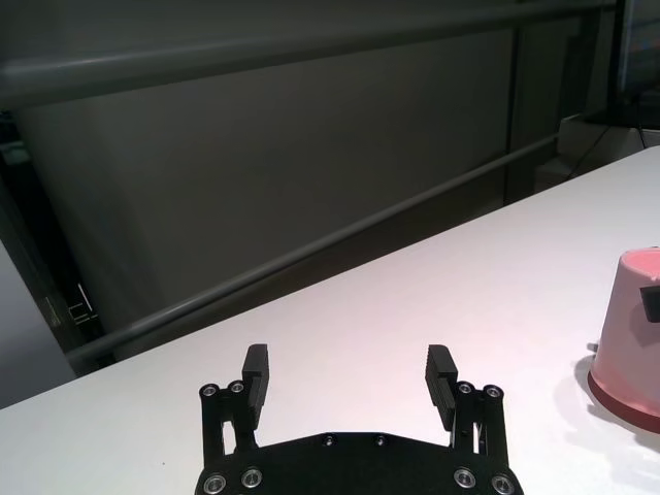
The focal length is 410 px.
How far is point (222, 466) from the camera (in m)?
0.100
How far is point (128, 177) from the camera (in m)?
0.712
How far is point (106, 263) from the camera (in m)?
0.743
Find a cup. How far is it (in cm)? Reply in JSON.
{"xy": [628, 330], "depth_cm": 23.4}
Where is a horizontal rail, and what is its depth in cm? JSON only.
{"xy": [340, 232], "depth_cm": 81.1}
